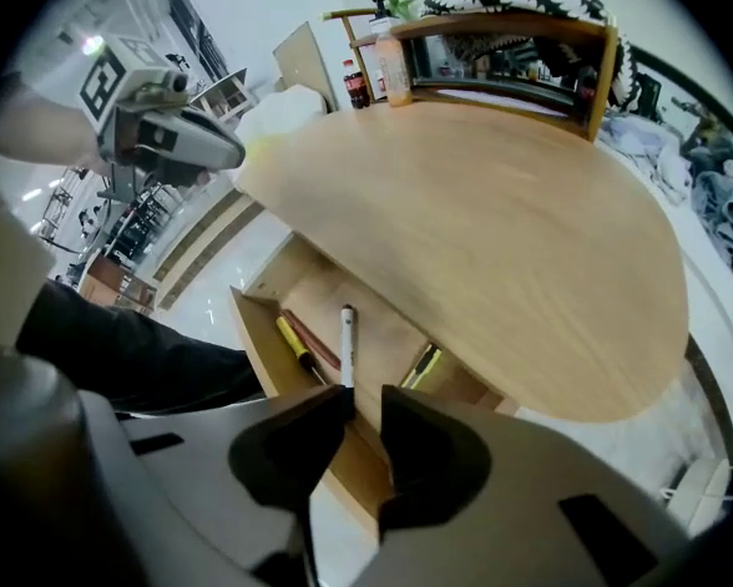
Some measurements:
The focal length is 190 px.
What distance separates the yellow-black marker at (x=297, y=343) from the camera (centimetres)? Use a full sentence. Relative to the camera, the yellow-black marker at (x=297, y=343) sits at a depth of 25.6 cm.
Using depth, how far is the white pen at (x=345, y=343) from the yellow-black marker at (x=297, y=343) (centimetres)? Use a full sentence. The segment joining the white pen at (x=345, y=343) and the yellow-black marker at (x=297, y=343) has a length of 7.2 cm.
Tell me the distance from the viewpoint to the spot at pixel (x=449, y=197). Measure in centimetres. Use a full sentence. In this image, the depth of the spot at pixel (x=449, y=197) is roughly 17.4 cm.
